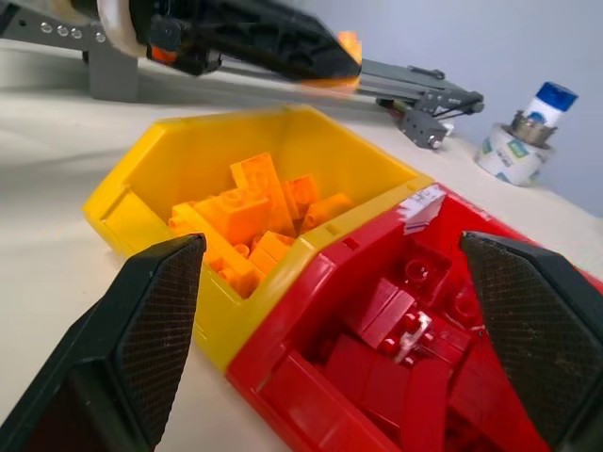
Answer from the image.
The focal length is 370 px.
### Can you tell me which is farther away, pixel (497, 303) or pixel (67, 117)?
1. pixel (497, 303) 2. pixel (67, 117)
2

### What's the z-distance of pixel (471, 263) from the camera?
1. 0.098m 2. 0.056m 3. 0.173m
1

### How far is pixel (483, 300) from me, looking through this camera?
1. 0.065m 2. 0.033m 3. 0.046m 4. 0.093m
4

